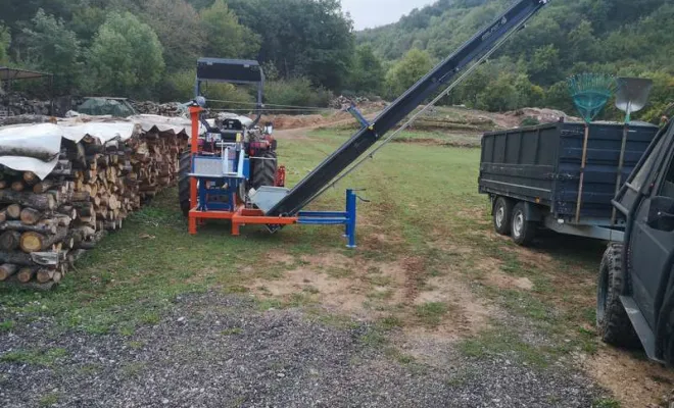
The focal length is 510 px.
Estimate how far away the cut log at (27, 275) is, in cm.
523.8
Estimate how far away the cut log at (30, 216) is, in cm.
529.7
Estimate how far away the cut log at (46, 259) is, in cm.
523.8
